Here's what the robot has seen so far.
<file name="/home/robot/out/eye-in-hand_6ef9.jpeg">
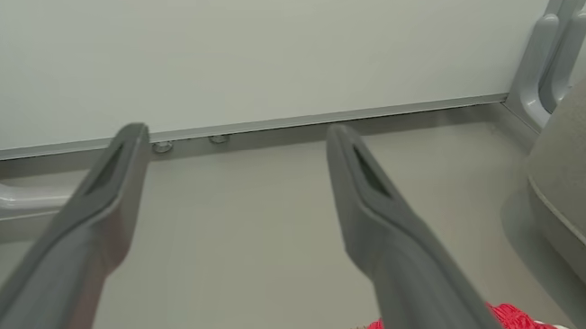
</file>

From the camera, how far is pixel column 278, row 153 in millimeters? The depth is 823 mm.
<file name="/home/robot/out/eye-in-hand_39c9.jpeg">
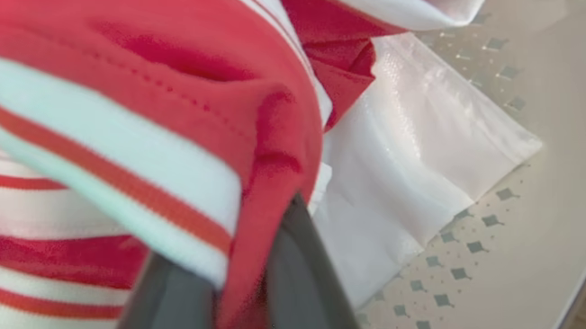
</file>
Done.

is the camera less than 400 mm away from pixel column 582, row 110 Yes.
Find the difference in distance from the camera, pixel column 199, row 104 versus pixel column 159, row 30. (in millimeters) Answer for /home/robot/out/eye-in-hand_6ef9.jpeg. Pixel column 199, row 104 is farther by 106 mm.
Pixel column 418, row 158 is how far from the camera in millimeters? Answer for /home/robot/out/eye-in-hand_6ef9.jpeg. The camera is 841 mm from pixel column 418, row 158.
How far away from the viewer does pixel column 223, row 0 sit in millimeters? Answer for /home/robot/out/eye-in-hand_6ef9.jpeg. Somewhere near 592 mm.
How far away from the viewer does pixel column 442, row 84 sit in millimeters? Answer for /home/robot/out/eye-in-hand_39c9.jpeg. 210 mm or so.
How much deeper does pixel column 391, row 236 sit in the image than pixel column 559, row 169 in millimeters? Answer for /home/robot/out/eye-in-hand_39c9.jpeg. Close to 46 mm.
